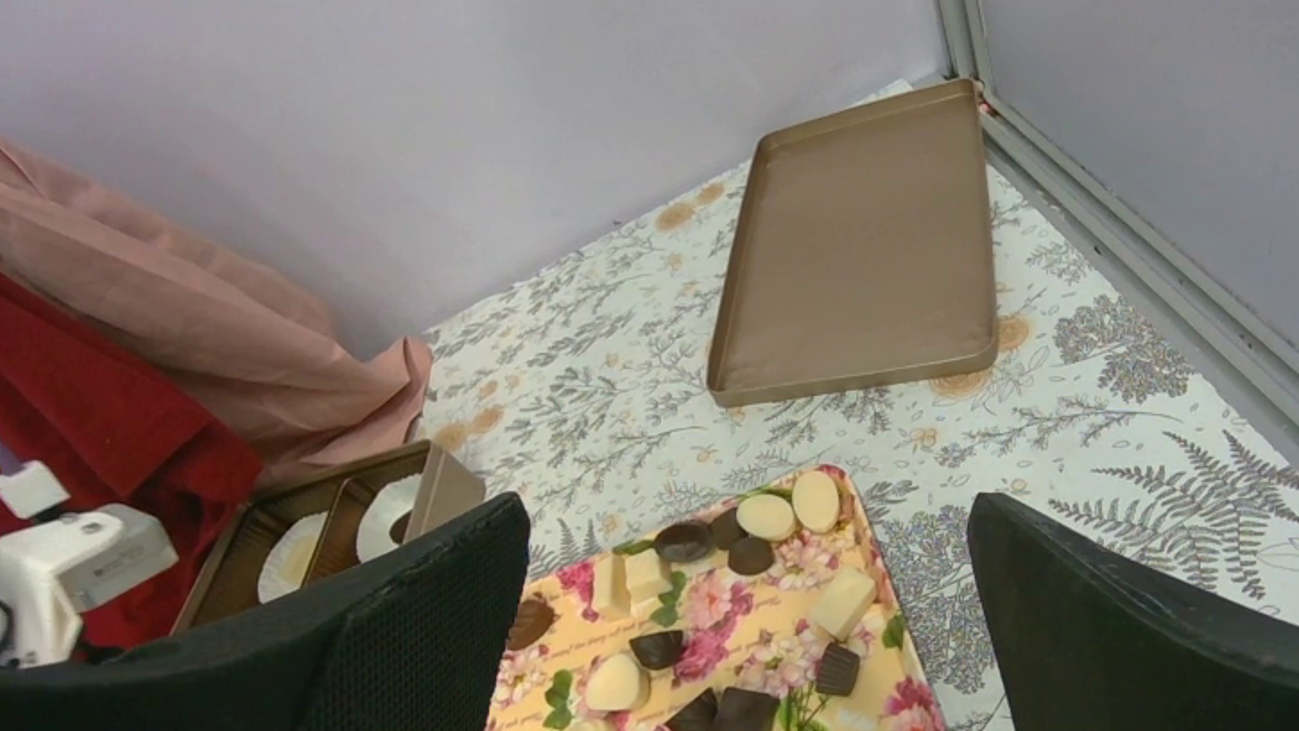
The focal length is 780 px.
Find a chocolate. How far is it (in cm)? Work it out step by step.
Pixel: (744, 717)
Edges: (716, 711), (772, 725)
Size in the image = √((772 − 716)² + (725 − 711)²) = 58 px
Actual size ≈ 2.9 cm
Depth = focal length × actual size / size in the image = 780 × 2.9 / 58 = 39.0 cm
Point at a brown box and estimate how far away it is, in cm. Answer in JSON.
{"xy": [332, 493], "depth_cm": 61.2}
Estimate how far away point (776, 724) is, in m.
0.397
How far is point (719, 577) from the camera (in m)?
0.465
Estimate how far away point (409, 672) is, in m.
0.099
